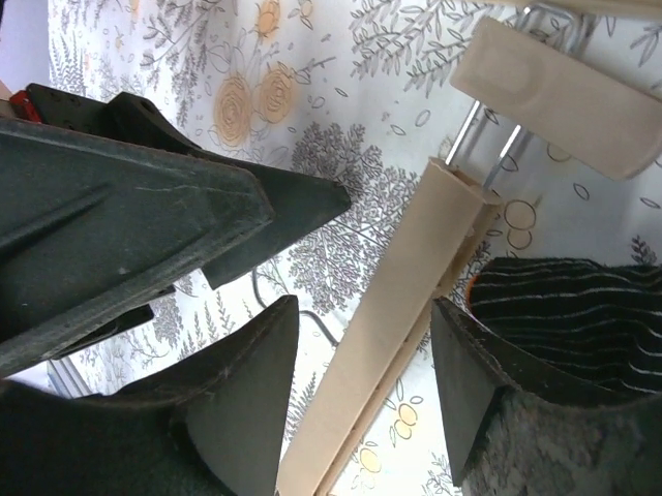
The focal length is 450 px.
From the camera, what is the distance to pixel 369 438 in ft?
0.672

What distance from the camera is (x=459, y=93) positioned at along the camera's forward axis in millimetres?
157

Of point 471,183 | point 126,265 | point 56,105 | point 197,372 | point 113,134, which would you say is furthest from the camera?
point 113,134

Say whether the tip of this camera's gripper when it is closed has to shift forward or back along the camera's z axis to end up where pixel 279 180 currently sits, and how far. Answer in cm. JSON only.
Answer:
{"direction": "forward", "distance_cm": 4.7}

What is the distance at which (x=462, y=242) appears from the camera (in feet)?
0.455

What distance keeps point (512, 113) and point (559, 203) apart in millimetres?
34

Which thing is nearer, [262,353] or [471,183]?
[262,353]

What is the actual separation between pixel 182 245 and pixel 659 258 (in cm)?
12.5

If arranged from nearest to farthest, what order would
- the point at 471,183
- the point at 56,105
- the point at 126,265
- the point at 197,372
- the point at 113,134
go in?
the point at 197,372 → the point at 126,265 → the point at 471,183 → the point at 56,105 → the point at 113,134

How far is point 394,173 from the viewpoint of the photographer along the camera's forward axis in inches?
7.14

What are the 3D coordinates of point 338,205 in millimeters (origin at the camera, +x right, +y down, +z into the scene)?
(4, -18, 191)

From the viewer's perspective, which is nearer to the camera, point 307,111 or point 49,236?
point 49,236

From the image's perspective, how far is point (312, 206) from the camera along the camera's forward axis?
0.194 meters

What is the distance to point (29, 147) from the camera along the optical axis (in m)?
0.106

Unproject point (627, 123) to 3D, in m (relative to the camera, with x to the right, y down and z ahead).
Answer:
(0.072, -0.030, 0.103)

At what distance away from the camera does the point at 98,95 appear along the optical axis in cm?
41.8

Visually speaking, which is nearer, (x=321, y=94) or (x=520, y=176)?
(x=520, y=176)

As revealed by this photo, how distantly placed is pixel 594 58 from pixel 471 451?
0.114 m

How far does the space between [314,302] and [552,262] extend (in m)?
0.120

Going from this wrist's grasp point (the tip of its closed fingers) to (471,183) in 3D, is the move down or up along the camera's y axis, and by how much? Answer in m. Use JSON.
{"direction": "up", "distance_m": 0.040}

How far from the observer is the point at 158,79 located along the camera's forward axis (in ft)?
1.074

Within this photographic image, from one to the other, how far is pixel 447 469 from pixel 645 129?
0.141 meters

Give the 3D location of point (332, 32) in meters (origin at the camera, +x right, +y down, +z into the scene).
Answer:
(0.001, -0.096, 0.200)

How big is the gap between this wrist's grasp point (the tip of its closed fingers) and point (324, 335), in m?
0.078

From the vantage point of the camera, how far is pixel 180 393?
0.071m

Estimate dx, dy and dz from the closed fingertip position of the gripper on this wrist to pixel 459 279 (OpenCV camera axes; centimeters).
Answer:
(3.6, -0.8, 1.1)

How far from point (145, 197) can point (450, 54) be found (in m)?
0.116
